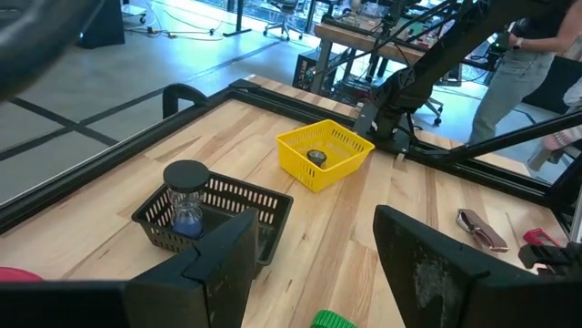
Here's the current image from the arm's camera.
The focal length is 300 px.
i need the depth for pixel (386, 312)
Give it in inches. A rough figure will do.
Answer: The depth is 13 inches.
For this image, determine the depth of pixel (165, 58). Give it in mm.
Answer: Somewhere near 3188 millimeters.
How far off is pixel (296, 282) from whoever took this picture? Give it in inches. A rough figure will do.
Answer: 14 inches from the camera.
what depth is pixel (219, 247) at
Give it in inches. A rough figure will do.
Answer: 3 inches.
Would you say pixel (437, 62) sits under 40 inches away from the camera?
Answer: yes
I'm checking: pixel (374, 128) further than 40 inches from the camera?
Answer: no
